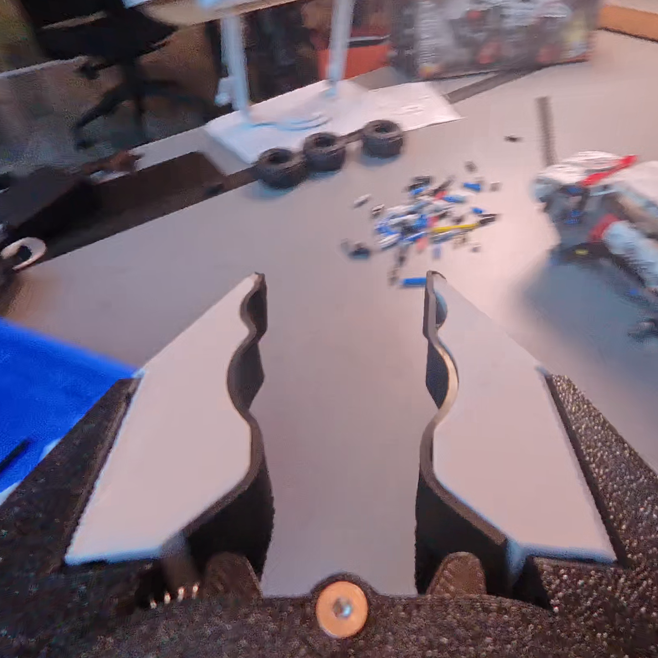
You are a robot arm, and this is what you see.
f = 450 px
Question: Okay, the kit box at [502, 9] versus the surface at [227, 227]: which one's closer to the camera?
Answer: the surface at [227, 227]

Question: Okay, the model at [657, 245] versus the surface at [633, 536]: which one's closer to the camera?
Answer: the surface at [633, 536]

Question: Okay, the surface at [167, 117] versus the surface at [71, 593]: which one's closer to the camera?
Answer: the surface at [71, 593]

Question: Okay, the surface at [65, 379] versus the surface at [196, 343]: which one's closer to the camera?
Answer: the surface at [196, 343]

Question: What's the distance to the surface at [44, 425] from the camera position (millimeters)?
Answer: 310mm

